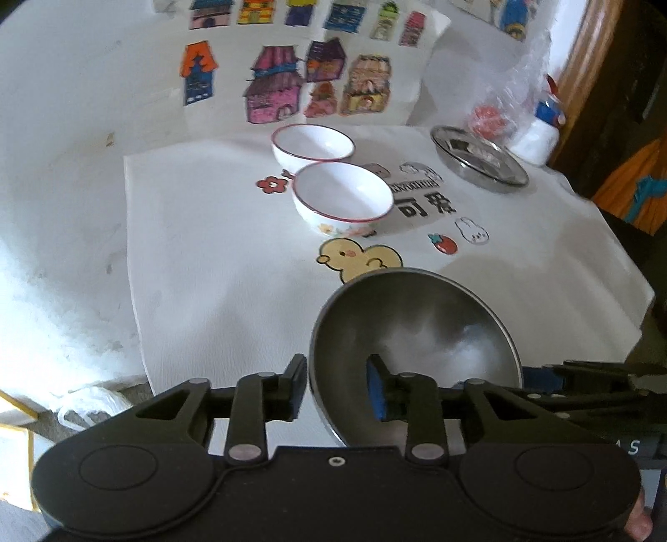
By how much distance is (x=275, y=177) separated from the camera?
0.314 metres

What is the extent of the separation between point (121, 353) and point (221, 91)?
1.951ft

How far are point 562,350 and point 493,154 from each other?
0.343m

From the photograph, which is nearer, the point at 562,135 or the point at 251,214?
the point at 251,214

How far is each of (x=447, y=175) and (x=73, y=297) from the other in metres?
0.637

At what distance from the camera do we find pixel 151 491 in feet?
0.136

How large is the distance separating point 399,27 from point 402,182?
9.88 inches

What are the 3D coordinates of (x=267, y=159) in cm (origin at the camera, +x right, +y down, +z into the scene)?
(-7.9, -14.9, 33.4)

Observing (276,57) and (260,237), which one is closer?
(260,237)

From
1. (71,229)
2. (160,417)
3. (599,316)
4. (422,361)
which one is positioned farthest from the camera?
(71,229)

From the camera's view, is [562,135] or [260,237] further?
[562,135]

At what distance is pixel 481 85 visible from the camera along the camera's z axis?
465mm

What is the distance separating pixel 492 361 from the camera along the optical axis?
0.556 ft

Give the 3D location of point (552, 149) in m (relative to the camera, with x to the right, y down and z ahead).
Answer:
(0.450, -0.287, 0.486)

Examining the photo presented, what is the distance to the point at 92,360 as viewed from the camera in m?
0.542

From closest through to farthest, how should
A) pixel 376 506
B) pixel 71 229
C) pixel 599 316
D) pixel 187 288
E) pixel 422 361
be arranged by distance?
1. pixel 376 506
2. pixel 422 361
3. pixel 187 288
4. pixel 599 316
5. pixel 71 229

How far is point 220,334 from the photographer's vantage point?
0.195 metres

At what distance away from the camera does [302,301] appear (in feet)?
0.740

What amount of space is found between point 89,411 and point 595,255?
114.4cm

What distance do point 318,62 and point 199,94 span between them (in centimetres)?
15.8

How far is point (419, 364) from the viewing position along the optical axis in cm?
18.3

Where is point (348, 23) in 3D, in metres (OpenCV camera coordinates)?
(0.016, -0.345, 0.299)

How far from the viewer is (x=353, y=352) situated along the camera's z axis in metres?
0.170
